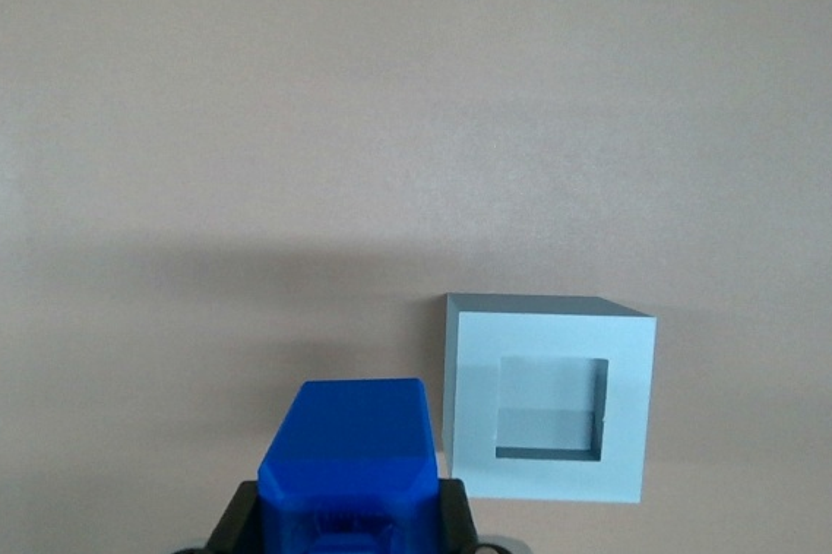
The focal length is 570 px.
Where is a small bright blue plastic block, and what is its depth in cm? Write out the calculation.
Pixel: (347, 474)
Opposite edges: (262, 507), (436, 502)
Apparent span = sqrt((436 - 262)**2 + (507 - 502)**2) = 174 px
True span ~ 4.3 cm
Distance = focal length * true span / apparent span = 570 * 4.3 / 174 = 14.1 cm
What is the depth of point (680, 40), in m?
0.318
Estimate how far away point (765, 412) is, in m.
0.342
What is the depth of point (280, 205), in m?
0.334
